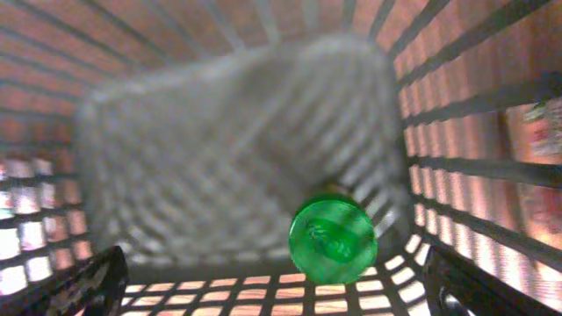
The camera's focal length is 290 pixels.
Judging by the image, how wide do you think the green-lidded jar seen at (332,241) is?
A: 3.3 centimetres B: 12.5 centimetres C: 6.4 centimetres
C
